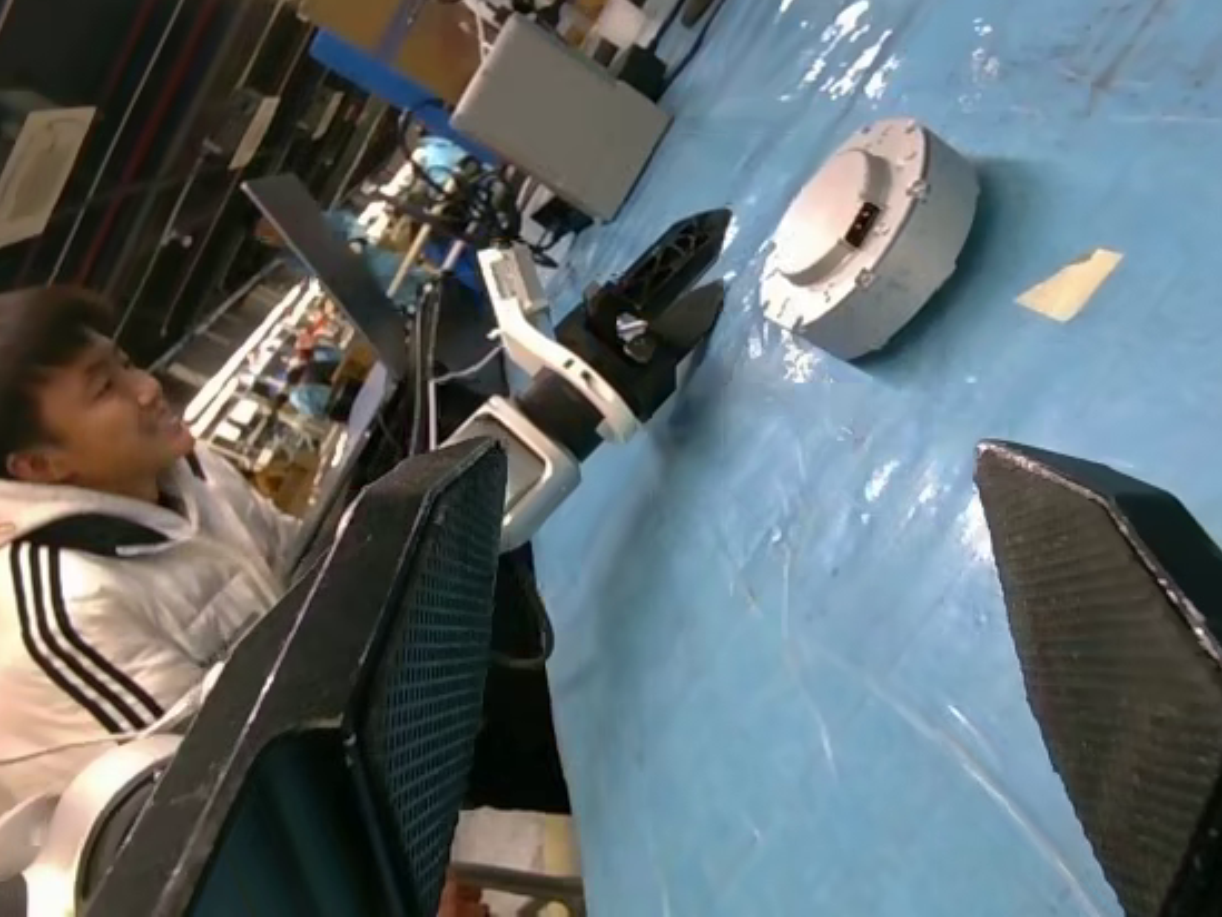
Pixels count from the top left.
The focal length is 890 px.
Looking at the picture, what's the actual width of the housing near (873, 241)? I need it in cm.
Probably around 8.0 cm.
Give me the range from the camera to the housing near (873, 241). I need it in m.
Around 0.286 m.
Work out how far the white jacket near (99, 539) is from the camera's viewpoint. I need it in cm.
About 95.9 cm.
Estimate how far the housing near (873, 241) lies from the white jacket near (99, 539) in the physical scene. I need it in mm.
It's about 979 mm.
